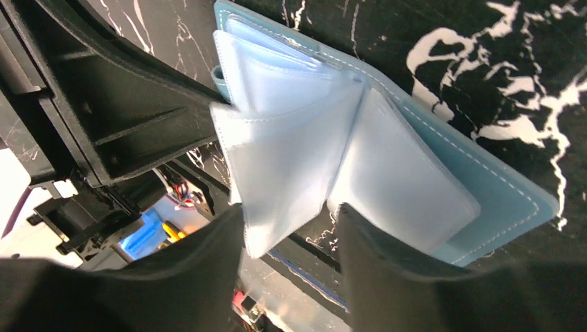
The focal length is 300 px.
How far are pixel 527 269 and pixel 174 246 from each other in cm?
8.3

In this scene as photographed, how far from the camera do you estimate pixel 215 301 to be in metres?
0.107

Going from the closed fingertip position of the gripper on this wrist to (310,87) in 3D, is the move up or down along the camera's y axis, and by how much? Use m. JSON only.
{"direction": "up", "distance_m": 0.054}

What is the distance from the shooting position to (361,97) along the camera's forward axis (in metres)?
0.125

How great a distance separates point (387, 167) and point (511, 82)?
0.055 metres

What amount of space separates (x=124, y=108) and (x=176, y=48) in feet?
0.241

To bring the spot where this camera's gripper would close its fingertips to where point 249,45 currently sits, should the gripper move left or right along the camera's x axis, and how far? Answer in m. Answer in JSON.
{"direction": "left", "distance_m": 0.019}

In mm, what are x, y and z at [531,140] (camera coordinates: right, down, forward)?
(80, -10, 101)

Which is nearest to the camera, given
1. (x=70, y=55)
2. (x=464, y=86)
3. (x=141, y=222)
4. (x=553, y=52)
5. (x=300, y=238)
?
(x=553, y=52)

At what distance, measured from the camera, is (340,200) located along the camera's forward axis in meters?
0.175

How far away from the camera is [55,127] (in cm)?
13.0

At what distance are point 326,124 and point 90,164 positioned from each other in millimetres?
114

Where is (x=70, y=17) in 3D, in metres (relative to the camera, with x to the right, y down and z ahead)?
(-0.089, -0.061, 0.119)

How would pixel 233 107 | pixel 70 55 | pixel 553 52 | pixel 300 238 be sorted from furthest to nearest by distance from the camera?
pixel 300 238 > pixel 233 107 > pixel 70 55 > pixel 553 52

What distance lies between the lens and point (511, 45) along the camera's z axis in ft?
0.286

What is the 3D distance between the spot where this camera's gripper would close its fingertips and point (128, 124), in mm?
92

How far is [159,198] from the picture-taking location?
415mm

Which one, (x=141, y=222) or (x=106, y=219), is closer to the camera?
(x=106, y=219)

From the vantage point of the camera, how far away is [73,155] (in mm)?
139

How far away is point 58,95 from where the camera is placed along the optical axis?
0.124 metres

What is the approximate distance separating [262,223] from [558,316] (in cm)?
12.4

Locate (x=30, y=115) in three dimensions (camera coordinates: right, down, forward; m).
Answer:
(-0.111, -0.022, 0.125)

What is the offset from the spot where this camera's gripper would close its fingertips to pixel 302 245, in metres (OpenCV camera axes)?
(0.010, 0.058, 0.155)

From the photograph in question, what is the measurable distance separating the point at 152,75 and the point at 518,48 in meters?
0.146

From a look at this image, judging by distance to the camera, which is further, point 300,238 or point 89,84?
point 300,238

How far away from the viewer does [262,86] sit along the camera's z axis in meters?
0.143
